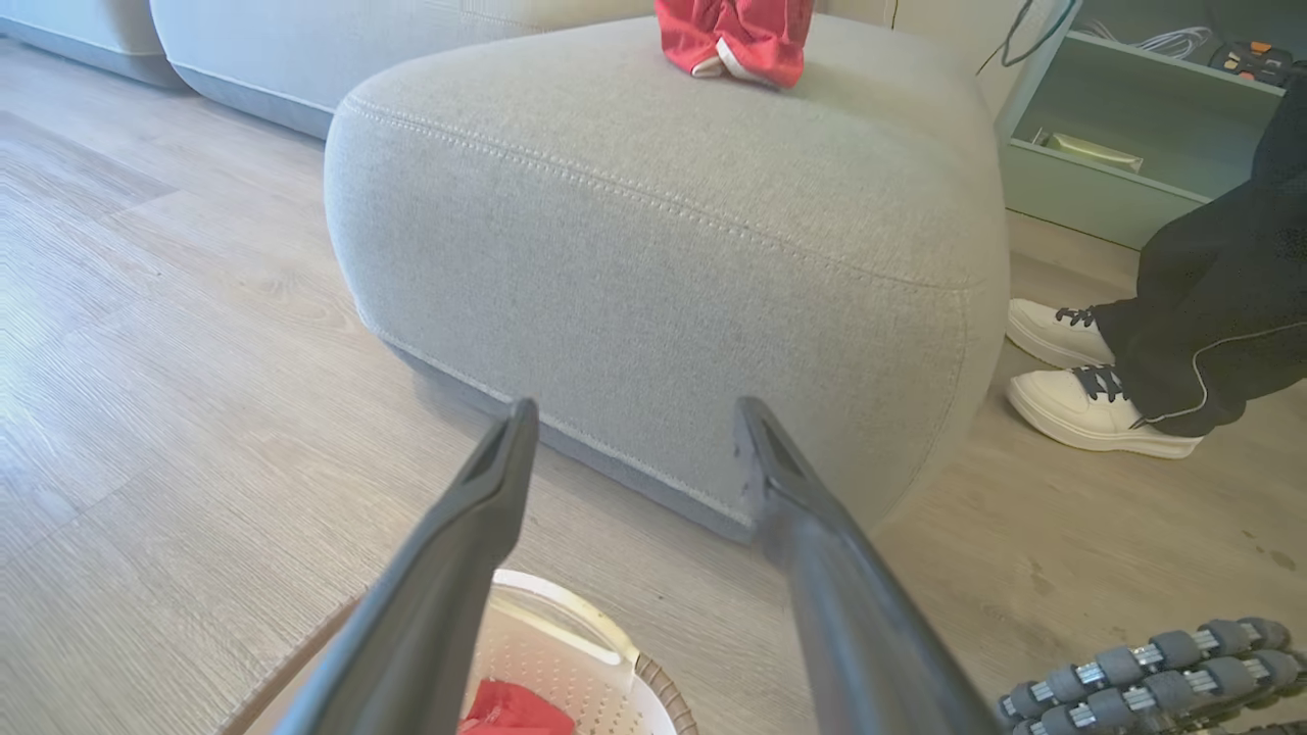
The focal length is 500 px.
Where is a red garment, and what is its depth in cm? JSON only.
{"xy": [741, 32], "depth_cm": 38.6}
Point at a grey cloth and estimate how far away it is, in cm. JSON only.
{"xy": [641, 241], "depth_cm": 31.7}
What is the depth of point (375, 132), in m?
0.38
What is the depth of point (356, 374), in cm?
60.9
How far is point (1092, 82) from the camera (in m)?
1.19
